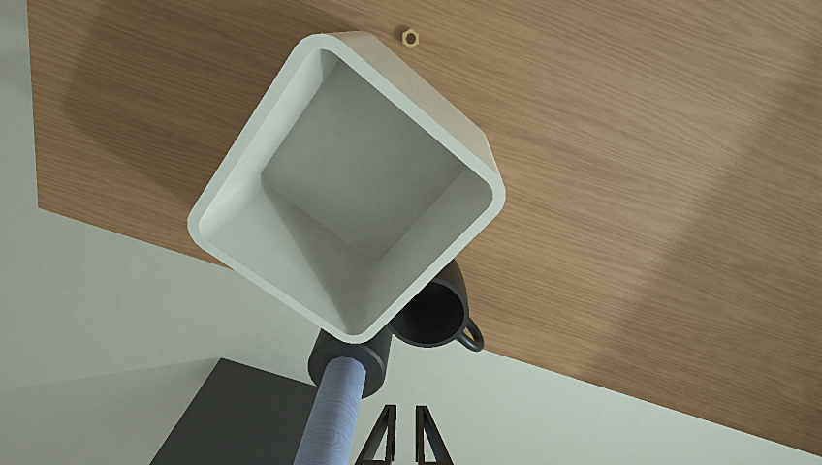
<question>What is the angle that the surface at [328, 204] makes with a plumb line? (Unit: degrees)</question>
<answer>90</answer>
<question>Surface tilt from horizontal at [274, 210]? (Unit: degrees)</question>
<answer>90</answer>
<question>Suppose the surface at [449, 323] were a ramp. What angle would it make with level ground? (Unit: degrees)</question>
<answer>88</answer>
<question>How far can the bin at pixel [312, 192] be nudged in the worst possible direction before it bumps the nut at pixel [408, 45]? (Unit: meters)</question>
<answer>0.011</answer>
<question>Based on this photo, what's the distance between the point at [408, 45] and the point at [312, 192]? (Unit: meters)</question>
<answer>0.159</answer>
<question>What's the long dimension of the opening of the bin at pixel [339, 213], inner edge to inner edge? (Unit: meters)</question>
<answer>0.159</answer>
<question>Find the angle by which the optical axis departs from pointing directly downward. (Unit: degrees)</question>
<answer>26</answer>
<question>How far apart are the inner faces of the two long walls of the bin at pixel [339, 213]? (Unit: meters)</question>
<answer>0.143</answer>
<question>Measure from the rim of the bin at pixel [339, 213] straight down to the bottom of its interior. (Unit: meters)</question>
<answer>0.119</answer>
